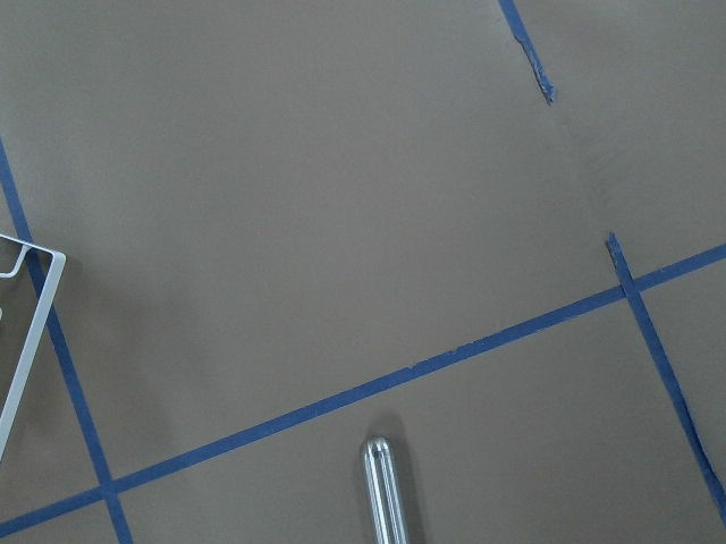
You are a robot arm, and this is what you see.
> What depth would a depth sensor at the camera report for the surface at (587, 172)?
38.4 centimeters
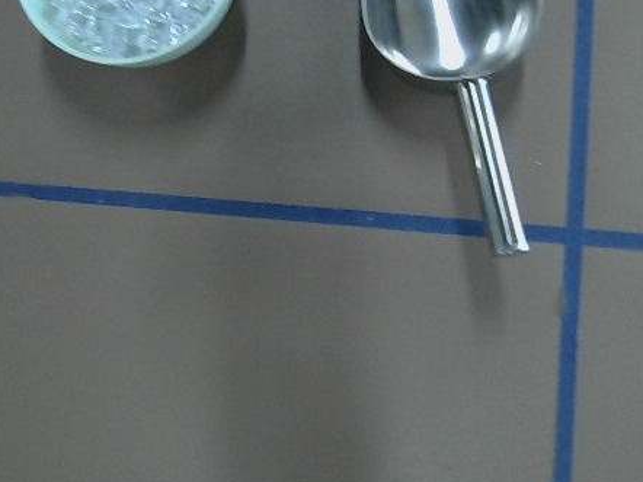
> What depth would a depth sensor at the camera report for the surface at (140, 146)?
42.1 centimeters
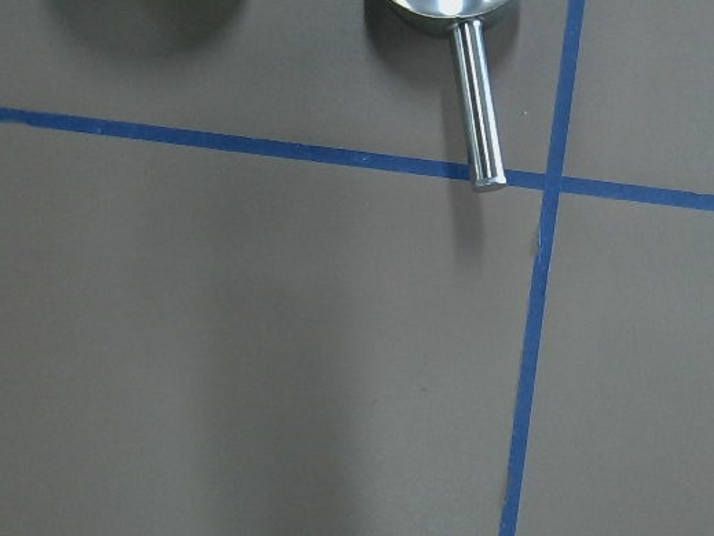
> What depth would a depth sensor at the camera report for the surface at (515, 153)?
39.2 centimeters
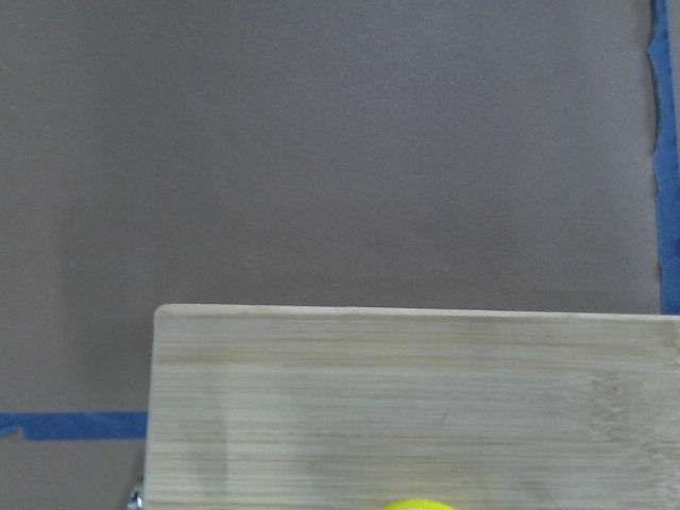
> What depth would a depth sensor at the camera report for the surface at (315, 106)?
19.4 centimeters
